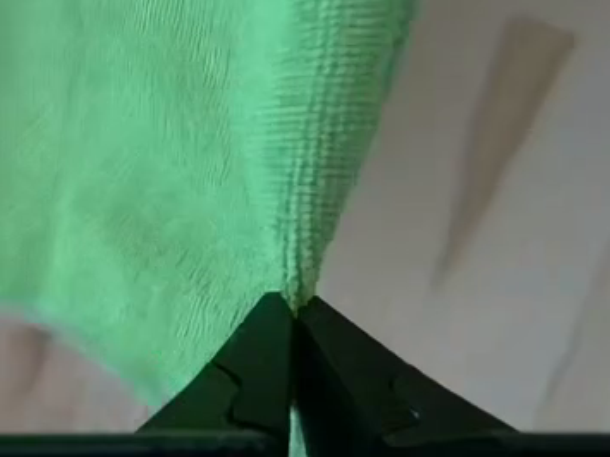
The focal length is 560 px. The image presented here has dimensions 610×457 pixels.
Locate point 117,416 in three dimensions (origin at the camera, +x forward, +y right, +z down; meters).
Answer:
(0.231, -0.080, 0.081)

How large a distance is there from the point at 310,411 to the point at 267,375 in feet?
0.068

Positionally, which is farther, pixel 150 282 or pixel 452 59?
pixel 452 59

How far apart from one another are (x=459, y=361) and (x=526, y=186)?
8.2cm

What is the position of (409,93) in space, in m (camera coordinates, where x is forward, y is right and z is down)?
(0.223, 0.040, -0.053)

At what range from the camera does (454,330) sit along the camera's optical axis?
25.2 cm

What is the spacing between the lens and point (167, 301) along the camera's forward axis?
0.202 meters

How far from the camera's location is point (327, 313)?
0.096 m

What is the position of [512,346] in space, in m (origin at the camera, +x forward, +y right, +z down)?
(0.260, 0.092, 0.053)

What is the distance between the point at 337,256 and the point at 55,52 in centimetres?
13.3

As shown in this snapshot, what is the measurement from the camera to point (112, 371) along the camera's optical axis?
22.4 centimetres

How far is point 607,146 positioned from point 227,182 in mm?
163

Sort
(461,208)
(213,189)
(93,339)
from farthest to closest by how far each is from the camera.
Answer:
1. (461,208)
2. (93,339)
3. (213,189)

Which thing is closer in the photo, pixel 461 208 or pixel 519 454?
pixel 519 454

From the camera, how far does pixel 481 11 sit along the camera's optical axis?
0.722 feet

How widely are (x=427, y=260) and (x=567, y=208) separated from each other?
0.211 feet

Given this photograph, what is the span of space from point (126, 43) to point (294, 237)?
0.397 feet

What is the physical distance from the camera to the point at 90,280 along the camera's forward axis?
8.04 inches

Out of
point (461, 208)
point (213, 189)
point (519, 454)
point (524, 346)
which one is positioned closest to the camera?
point (519, 454)

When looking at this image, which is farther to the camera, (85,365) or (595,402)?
(595,402)

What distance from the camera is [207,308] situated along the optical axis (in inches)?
7.84

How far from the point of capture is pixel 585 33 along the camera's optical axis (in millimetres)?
230

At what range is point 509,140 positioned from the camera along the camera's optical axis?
0.235 metres
